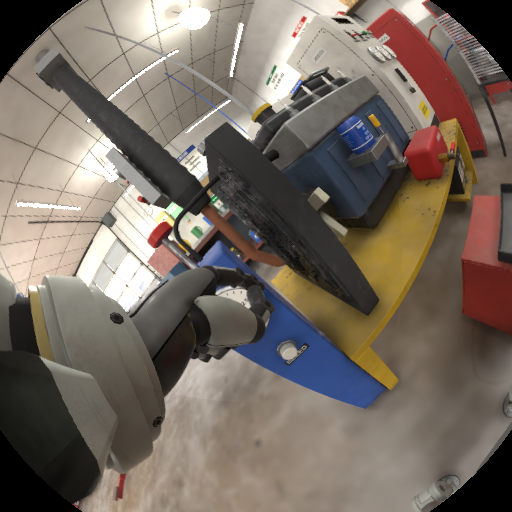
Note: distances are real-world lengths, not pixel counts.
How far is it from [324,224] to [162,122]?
5.149 m

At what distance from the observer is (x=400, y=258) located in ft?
1.283

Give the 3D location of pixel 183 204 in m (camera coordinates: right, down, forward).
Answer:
(-0.293, -0.208, 0.695)

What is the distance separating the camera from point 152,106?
2.617 metres

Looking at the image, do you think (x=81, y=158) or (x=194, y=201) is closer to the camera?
(x=194, y=201)

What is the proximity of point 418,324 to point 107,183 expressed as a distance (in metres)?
5.692

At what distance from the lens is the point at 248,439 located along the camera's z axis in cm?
66.5

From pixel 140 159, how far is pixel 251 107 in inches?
236.67

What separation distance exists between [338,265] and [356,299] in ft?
0.325

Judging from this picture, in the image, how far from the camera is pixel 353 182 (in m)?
0.454

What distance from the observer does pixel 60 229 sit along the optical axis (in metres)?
2.604

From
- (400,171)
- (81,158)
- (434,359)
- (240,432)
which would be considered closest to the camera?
(434,359)

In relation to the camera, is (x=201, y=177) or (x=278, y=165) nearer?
(x=278, y=165)

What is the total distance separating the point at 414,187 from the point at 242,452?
1.483 metres

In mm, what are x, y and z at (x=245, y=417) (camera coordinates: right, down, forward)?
(-63, 966, 819)

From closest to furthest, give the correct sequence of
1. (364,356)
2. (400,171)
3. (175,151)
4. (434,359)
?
(364,356) → (434,359) → (400,171) → (175,151)

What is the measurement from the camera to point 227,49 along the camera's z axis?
2.312 meters

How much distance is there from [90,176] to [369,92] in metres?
4.705

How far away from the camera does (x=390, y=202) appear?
53.2cm

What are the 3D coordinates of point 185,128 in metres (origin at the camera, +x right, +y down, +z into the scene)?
(-2.183, -3.947, 4.544)

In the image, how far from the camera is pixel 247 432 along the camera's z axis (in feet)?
2.338

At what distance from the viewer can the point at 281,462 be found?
45.4 centimetres

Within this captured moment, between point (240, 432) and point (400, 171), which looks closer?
point (400, 171)
